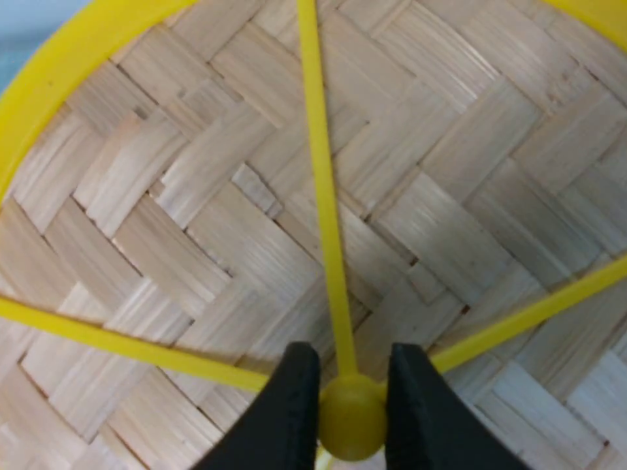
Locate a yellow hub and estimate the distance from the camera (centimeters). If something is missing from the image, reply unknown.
x=351, y=418, 10.7cm
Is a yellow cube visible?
No.
